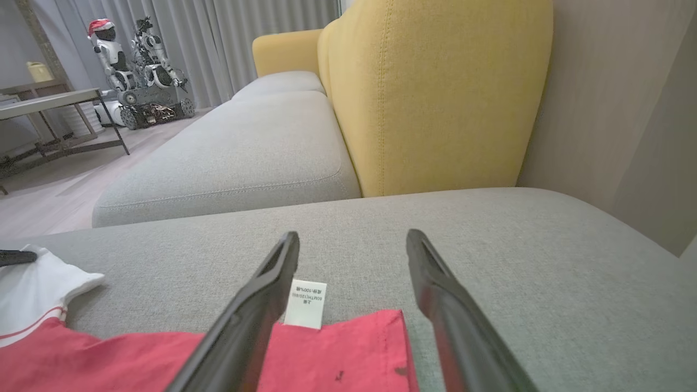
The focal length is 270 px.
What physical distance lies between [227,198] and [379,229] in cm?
35.1

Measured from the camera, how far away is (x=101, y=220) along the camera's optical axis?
0.516 m

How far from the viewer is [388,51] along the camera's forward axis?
1.286ft

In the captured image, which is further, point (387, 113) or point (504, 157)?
point (504, 157)

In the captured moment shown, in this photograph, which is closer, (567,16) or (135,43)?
(567,16)

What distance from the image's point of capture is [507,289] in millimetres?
218

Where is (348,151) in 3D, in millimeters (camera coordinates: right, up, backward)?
(-2, 186, -748)

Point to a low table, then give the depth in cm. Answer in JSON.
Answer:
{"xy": [49, 103], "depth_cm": 147.2}

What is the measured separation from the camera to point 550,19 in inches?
15.04

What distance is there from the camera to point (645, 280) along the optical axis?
0.220 m

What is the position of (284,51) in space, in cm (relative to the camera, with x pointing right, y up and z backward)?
(-58.2, 150.9, -240.3)

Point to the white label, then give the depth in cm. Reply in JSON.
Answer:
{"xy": [306, 304], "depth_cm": 19.2}

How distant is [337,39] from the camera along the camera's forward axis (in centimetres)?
80.8

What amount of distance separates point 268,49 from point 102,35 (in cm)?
182.3

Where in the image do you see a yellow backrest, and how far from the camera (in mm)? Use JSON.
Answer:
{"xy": [435, 93], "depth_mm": 413}

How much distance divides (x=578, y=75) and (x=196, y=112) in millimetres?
3587

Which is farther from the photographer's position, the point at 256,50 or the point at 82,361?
the point at 256,50

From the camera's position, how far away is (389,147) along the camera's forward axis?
1.531 ft

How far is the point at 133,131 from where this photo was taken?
2568 mm

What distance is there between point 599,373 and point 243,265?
0.283 m
